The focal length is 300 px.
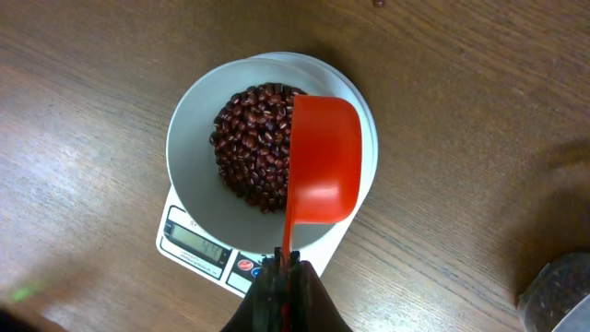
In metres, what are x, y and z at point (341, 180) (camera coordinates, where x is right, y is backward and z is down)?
(0.017, -0.101, 0.005)

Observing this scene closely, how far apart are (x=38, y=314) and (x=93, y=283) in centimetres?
10.1

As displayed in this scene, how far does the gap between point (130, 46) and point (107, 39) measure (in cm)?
2.4

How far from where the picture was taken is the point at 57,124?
11.85 inches

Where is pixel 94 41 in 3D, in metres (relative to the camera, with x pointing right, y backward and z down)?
(-0.183, -0.274, -0.115)

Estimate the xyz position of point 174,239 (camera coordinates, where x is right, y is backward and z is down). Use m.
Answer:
(-0.112, -0.283, 0.070)

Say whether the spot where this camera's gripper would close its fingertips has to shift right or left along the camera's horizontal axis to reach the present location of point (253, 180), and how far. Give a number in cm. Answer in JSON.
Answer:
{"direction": "left", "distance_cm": 2.9}

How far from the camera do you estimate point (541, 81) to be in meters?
0.216

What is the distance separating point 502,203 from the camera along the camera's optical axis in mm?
238

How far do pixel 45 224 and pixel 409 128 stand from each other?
1.293 feet

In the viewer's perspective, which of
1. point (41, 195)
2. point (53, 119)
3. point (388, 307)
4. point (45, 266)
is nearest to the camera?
point (388, 307)

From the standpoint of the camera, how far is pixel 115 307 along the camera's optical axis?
0.340m

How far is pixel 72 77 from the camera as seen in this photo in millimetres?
286

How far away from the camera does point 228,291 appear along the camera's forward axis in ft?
1.004

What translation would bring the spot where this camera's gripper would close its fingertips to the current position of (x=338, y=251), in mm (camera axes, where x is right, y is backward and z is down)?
(43, -178, 43)

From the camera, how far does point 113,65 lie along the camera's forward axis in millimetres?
276

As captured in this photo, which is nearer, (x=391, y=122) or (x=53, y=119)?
(x=391, y=122)

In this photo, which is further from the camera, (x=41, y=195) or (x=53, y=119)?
(x=41, y=195)

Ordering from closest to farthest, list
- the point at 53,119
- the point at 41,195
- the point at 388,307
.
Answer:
the point at 388,307 < the point at 53,119 < the point at 41,195

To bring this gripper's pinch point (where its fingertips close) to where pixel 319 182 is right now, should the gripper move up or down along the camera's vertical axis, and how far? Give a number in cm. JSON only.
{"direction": "up", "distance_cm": 2.9}

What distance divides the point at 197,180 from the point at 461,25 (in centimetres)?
22.2

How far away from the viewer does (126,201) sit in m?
0.305

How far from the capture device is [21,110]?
30.5cm

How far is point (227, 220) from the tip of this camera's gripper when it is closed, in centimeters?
12.4

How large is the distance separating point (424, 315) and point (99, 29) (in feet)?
1.301

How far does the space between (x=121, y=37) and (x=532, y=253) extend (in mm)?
400
